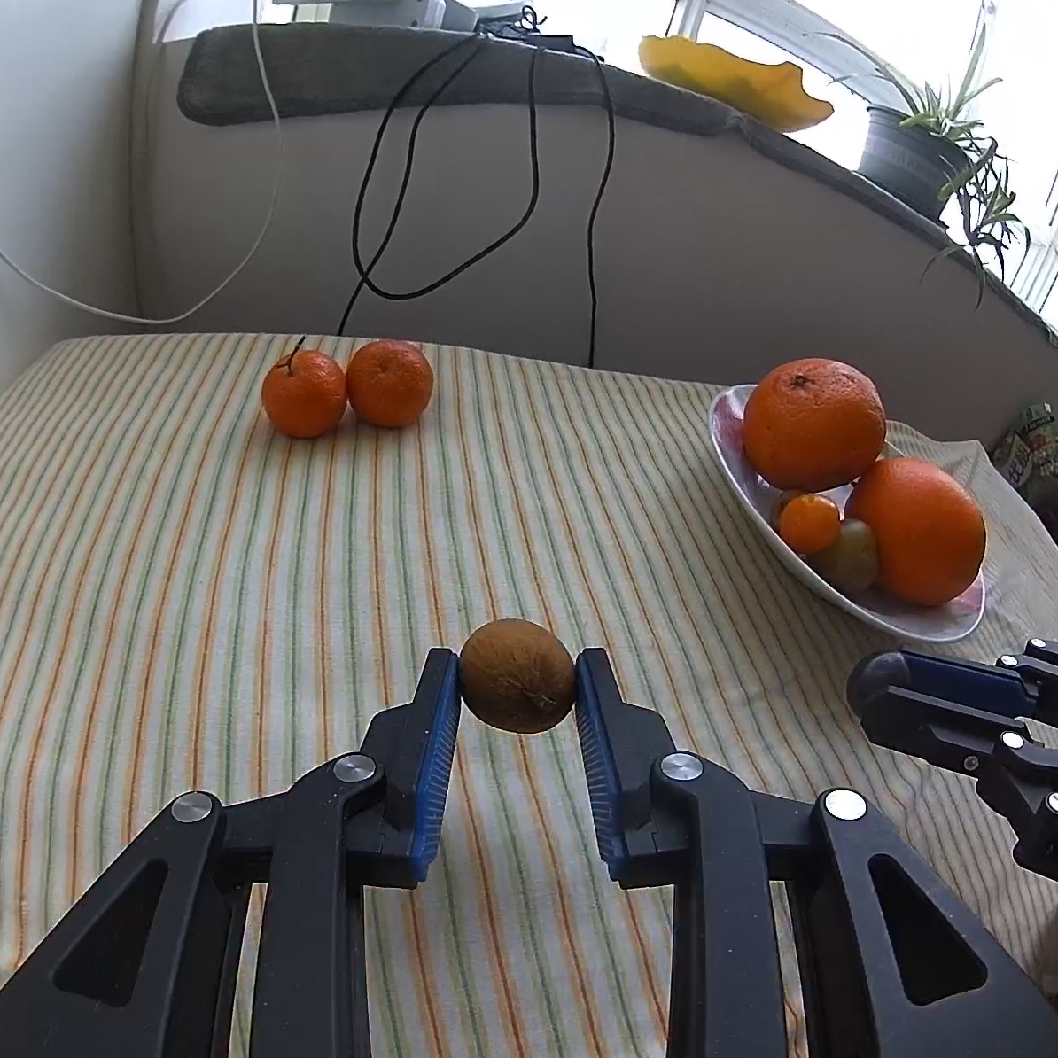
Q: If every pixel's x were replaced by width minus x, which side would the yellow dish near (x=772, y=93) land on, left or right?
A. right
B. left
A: B
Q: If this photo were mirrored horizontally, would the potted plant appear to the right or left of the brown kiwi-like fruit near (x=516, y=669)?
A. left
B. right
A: A
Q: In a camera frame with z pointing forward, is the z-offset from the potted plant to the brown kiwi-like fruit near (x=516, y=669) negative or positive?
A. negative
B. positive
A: A
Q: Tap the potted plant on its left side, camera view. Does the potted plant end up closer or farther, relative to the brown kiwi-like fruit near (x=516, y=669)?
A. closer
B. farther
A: B
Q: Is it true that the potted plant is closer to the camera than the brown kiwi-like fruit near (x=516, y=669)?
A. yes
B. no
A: B
